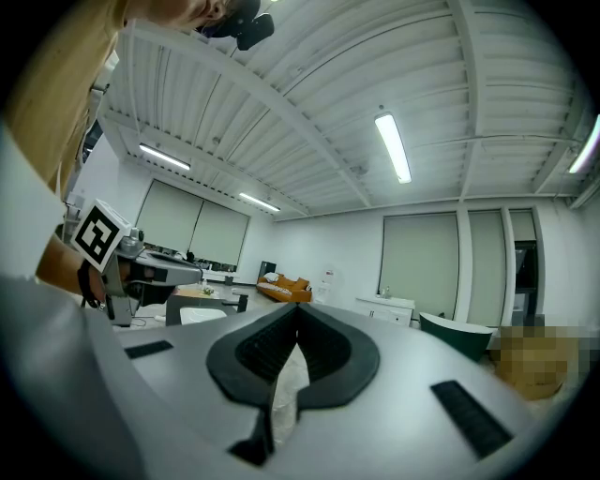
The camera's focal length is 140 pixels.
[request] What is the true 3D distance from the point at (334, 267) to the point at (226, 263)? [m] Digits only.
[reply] 3.60
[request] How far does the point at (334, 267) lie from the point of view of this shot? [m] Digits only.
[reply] 3.41
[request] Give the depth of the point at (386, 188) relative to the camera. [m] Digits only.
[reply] 2.50
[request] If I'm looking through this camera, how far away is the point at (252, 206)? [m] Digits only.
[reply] 5.05
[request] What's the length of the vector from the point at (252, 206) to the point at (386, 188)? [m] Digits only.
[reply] 4.32
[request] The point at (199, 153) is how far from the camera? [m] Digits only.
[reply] 2.21
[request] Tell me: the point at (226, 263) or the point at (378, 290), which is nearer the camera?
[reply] point at (378, 290)
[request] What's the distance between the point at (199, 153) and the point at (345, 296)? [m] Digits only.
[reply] 4.34
